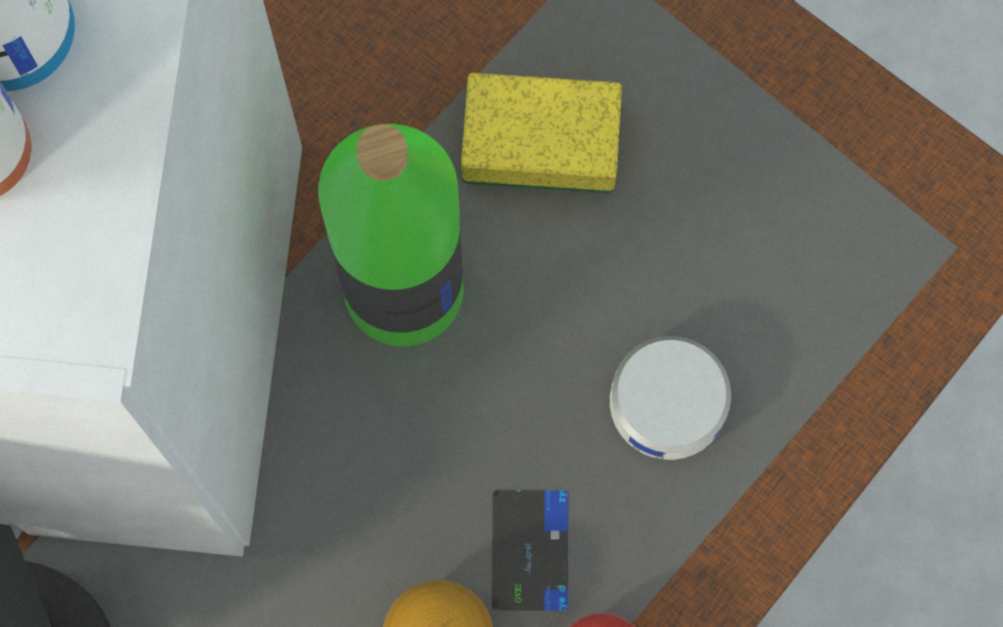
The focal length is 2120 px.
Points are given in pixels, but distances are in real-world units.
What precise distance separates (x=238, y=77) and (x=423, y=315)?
282mm

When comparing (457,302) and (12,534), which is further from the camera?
(457,302)

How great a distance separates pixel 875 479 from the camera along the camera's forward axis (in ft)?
7.118

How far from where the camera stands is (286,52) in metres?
1.611

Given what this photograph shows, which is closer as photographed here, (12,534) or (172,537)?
(12,534)

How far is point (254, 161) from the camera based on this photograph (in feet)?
4.446

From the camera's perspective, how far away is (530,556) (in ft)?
4.961

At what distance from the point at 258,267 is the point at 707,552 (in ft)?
1.251

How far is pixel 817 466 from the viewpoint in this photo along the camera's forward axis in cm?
153.1

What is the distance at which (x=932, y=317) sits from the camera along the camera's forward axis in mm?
1559

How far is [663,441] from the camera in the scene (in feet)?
4.917

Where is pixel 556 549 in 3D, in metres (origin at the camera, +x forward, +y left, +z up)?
(1.513, -0.039, -0.168)

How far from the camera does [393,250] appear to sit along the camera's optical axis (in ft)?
4.342

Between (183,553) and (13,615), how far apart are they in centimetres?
21.2

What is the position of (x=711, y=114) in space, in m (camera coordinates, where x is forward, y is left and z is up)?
(1.599, -0.158, 0.150)

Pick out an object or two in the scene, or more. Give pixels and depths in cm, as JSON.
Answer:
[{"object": "card", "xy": [530, 550], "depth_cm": 151.3}, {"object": "can", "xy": [670, 397], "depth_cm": 150.7}]

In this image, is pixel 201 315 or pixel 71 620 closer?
pixel 201 315

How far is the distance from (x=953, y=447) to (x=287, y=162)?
0.938 meters
